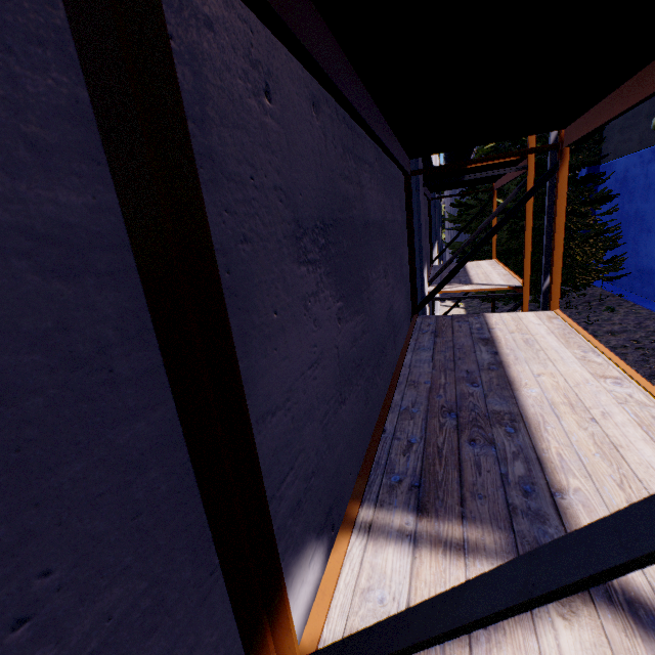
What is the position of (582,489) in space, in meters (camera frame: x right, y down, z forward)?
(1.24, 0.79, 1.59)

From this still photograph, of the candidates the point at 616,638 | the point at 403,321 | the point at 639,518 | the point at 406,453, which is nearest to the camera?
the point at 639,518

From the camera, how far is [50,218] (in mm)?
509

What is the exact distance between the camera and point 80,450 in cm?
54

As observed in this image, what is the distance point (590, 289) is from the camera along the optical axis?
13.9 meters

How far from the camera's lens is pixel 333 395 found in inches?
67.3

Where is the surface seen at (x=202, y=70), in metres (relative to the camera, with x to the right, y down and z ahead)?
(-0.32, -0.66, 0.84)

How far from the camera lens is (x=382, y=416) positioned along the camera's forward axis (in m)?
2.40

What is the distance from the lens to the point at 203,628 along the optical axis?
31.3 inches

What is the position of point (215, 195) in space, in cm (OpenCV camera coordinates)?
(-30, -35, 87)

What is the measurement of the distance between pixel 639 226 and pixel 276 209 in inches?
631

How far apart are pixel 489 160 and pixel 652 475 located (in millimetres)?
3785

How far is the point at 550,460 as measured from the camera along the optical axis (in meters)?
1.80

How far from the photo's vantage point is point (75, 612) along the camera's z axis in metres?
0.53

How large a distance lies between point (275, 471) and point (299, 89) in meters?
1.54

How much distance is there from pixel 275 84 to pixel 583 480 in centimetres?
227

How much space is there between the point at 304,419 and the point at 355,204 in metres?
1.52

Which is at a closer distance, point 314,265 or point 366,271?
point 314,265

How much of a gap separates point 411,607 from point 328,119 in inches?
79.3

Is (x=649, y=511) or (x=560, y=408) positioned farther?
(x=560, y=408)

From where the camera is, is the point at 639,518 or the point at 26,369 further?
the point at 639,518

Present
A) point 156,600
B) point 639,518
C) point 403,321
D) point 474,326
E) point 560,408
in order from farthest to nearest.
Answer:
1. point 403,321
2. point 474,326
3. point 560,408
4. point 156,600
5. point 639,518

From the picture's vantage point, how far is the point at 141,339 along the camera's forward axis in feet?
2.15
